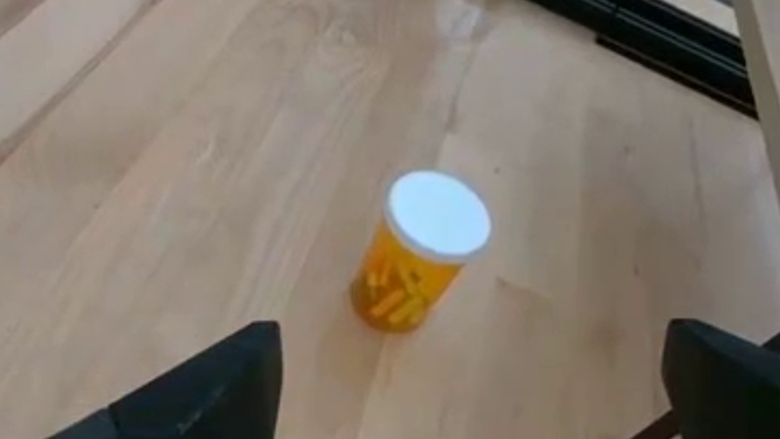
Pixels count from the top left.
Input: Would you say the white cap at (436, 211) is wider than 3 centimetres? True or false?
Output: true
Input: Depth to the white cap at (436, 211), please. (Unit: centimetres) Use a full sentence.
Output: The white cap at (436, 211) is at a depth of 28.7 centimetres.
